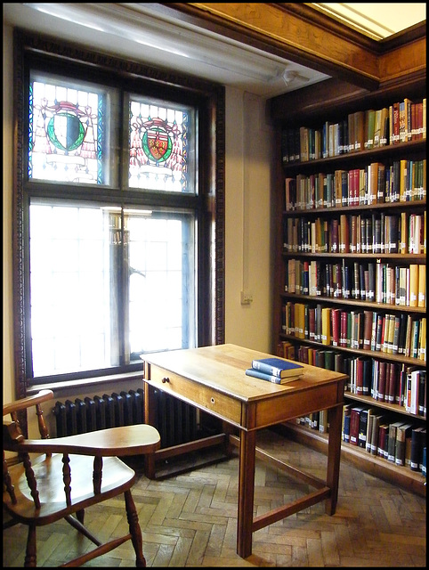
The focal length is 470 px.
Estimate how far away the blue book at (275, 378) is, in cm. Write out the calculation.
Edges: (245, 372), (297, 379)
Actual span ~ 27.9 cm
Span in pixels = sqrt((297 - 245)**2 + (379 - 372)**2) = 52 px
Depth = focal length * actual span / span in pixels = 470 * 27.9 / 52 = 252.2 cm
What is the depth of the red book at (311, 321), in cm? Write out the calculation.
Edges: (312, 308), (312, 338)
Actual span ~ 24.0 cm
Span in pixels = 338 - 308 = 30 px
Depth = focal length * actual span / span in pixels = 470 * 24.0 / 30 = 376.0 cm
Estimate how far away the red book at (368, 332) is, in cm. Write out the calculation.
Edges: (368, 311), (367, 349)
Actual span ~ 27.4 cm
Span in pixels = sqrt((368 - 367)**2 + (349 - 311)**2) = 38 px
Depth = focal length * actual span / span in pixels = 470 * 27.4 / 38 = 338.9 cm
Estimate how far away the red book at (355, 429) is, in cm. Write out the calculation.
Edges: (356, 407), (353, 444)
Actual span ~ 26.5 cm
Span in pixels = sqrt((356 - 353)**2 + (444 - 407)**2) = 37 px
Depth = focal length * actual span / span in pixels = 470 * 26.5 / 37 = 336.6 cm
